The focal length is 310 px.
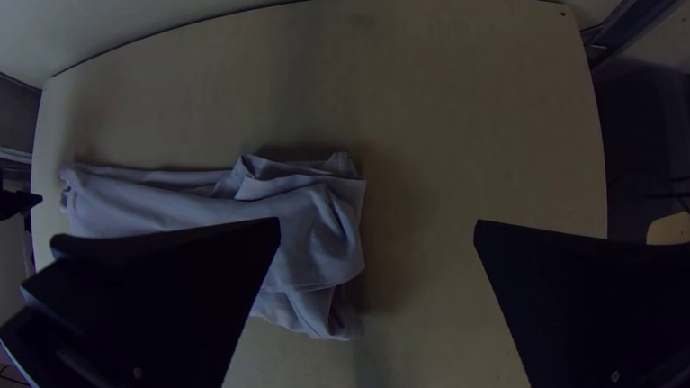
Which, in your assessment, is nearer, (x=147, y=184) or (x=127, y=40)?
(x=147, y=184)

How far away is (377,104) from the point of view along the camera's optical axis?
1.117ft

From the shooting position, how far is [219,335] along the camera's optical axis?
0.247 feet

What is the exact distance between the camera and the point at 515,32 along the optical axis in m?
0.311

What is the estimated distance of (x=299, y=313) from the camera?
0.991 ft

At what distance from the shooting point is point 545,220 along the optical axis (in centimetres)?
30.4

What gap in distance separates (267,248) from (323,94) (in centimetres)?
28.3

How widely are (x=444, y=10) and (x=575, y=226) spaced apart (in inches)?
12.58

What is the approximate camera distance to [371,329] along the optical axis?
13.32 inches

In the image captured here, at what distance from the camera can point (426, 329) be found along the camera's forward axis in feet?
1.075

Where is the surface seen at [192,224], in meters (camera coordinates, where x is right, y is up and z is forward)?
(-0.193, -0.044, 0.356)

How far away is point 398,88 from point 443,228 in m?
0.167

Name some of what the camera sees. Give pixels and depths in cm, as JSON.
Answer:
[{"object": "t-shirt", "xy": [300, 232], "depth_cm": 30.3}]

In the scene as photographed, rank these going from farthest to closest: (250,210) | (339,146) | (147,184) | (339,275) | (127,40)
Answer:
(127,40) > (147,184) > (339,146) > (250,210) > (339,275)

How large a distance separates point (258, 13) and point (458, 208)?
1.213ft

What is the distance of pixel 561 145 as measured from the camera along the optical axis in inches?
11.83

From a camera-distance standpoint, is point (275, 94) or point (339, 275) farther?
point (275, 94)

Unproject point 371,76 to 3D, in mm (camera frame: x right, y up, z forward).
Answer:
(29, 136, 342)
